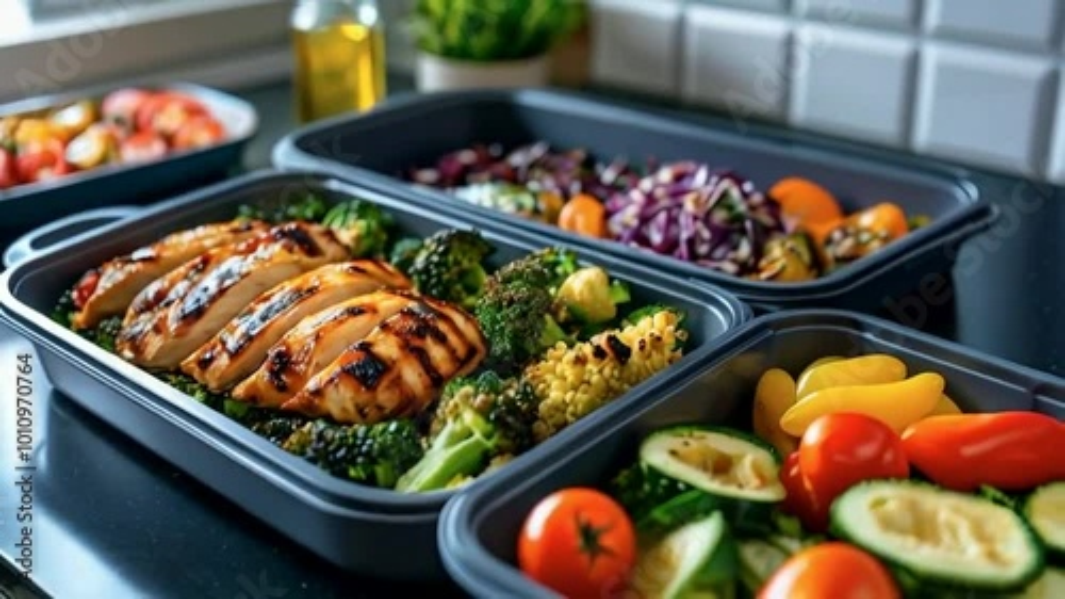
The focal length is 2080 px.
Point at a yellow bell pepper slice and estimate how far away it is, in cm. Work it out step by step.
Position in the image: (870, 403)
Endpoints: (780, 418), (942, 393)
Size in the image = √((942 - 780)² + (418 - 393)²) = 164 px
Physical size ≈ 5.9 cm
Depth = focal length · physical size / size in the image = 2080 · 5.9 / 164 = 74.8 cm
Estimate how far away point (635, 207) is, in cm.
99.8
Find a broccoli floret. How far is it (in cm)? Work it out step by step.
Position in the image: (473, 431)
Endpoints: (405, 491), (527, 384)
Size in the image = √((527 - 405)² + (491 - 384)²) = 162 px
Physical size ≈ 5.6 cm
Depth = focal length · physical size / size in the image = 2080 · 5.6 / 162 = 71.9 cm
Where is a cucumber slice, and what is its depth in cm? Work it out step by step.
Position in the image: (940, 536)
Endpoints: (833, 504), (1042, 565)
Size in the image = √((1042 - 833)² + (565 - 504)²) = 218 px
Physical size ≈ 7.0 cm
Depth = focal length · physical size / size in the image = 2080 · 7.0 / 218 = 66.8 cm
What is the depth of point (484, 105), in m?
1.15
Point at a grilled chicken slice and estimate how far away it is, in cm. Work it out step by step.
Position in the image: (218, 290)
Endpoints: (116, 348), (326, 229)
Size in the image = √((326 - 116)² + (348 - 229)²) = 241 px
Physical size ≈ 9.9 cm
Depth = focal length · physical size / size in the image = 2080 · 9.9 / 241 = 85.4 cm
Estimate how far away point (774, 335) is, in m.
0.79
